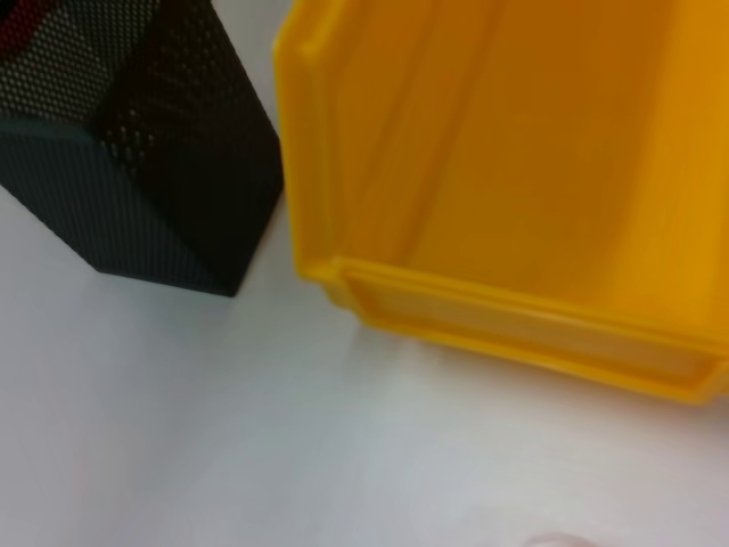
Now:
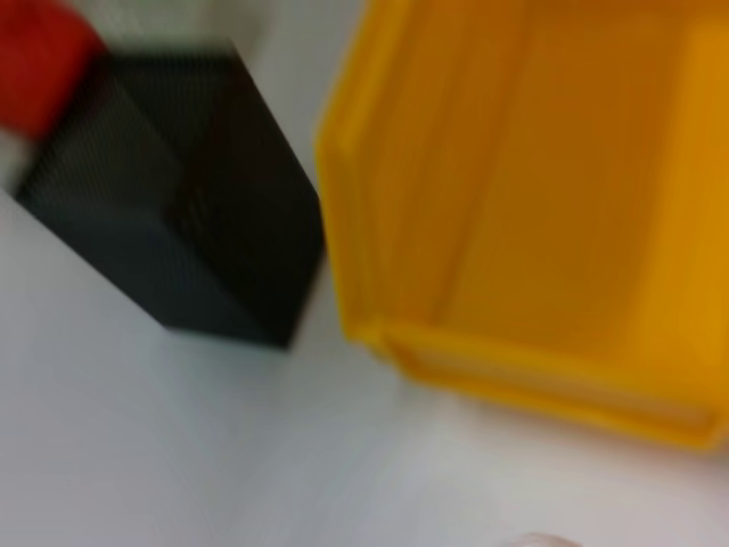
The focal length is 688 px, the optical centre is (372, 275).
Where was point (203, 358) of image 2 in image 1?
[138, 301]
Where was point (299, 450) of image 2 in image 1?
[244, 403]
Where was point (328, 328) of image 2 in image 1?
[280, 271]
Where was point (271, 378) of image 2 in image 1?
[215, 325]
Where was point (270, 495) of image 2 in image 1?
[210, 451]
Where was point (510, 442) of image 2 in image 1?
[478, 396]
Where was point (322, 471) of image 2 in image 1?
[270, 425]
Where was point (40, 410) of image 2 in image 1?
out of view
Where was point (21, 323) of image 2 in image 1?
out of view
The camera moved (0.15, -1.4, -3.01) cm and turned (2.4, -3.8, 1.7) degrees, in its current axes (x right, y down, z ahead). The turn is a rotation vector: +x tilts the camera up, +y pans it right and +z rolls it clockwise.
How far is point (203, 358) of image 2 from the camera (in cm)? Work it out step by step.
Match in image 1: (138, 301)
Lens distortion: small
With the camera's turn undone = (138, 301) rotated by (-2.4, 3.8, -1.7) degrees = (189, 335)
Parallax in y = 335 - 358 = -23 px
Pixels from centre = 335 - 275 = 60 px
Depth = (focal length * move down - pixels from centre * move ahead) / parallax = (688 * (-1.4) - 60 * (-3.01)) / (-23) = (-963.2 - (-180.6)) / (-23) = -782.6 / (-23) = 34.0 cm
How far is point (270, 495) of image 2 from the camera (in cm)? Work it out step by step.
Match in image 1: (210, 451)
Lens distortion: small
With the camera's turn undone = (210, 451) rotated by (-2.4, 3.8, -1.7) degrees = (262, 484)
Parallax in y = 484 - 495 = -11 px
Pixels from centre = 484 - 275 = 209 px
Depth = (focal length * move down - pixels from centre * move ahead) / parallax = (688 * (-1.4) - 209 * (-3.01)) / (-11) = (-963.2 - (-629.09)) / (-11) = -334.11 / (-11) = 30.4 cm
